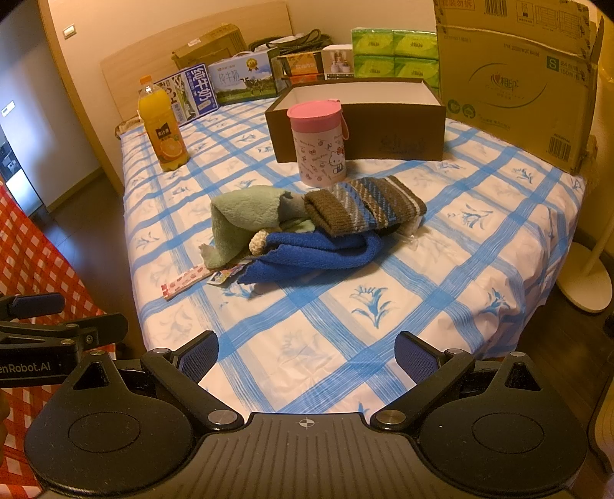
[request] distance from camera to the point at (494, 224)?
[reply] Roughly 13.4 inches.
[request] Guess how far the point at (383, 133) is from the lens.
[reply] Roughly 18.0 inches.
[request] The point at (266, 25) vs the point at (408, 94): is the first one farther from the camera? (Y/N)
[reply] Y.
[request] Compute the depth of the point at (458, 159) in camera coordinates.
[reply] Roughly 18.4 inches.
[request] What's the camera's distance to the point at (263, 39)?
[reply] Roughly 56.0 inches.
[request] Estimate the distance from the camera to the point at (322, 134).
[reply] Roughly 15.9 inches.
